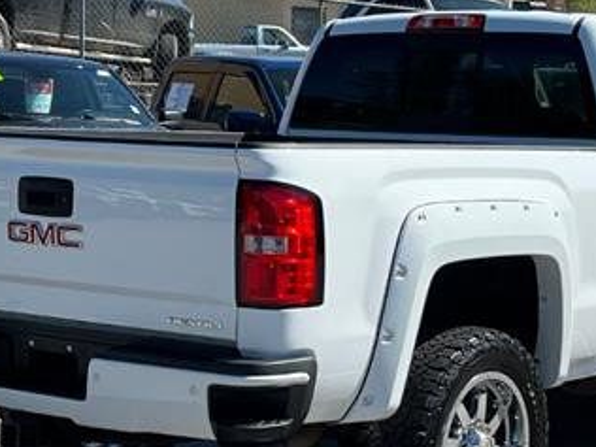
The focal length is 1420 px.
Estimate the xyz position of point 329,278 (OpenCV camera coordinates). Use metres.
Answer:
(0.10, 0.17, 4.42)

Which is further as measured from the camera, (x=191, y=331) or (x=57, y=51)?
(x=57, y=51)

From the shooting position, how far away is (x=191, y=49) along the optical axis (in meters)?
20.4

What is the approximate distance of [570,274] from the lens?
5.27 metres

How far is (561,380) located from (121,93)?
649 centimetres

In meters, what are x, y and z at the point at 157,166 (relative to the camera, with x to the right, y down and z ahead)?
(-0.44, -0.18, 4.53)

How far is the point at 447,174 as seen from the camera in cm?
484

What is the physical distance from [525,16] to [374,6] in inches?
441

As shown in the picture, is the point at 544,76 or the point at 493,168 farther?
the point at 544,76

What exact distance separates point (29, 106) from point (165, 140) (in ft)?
20.5

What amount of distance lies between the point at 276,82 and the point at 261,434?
764 cm

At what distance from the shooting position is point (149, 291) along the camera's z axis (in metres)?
4.58

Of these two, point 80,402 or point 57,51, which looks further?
point 57,51

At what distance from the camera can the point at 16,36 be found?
17216 millimetres

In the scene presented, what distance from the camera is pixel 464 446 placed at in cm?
508

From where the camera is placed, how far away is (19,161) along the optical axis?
16.1 ft

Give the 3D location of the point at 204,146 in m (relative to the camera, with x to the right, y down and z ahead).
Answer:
(-0.29, -0.24, 4.44)

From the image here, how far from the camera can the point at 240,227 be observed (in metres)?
4.34

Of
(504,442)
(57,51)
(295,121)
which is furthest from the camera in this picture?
(57,51)

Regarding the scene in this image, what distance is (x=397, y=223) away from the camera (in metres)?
4.63

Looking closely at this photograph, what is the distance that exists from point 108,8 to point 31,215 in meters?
14.0

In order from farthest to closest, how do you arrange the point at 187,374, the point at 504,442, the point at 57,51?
the point at 57,51, the point at 504,442, the point at 187,374

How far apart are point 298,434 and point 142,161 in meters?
1.03
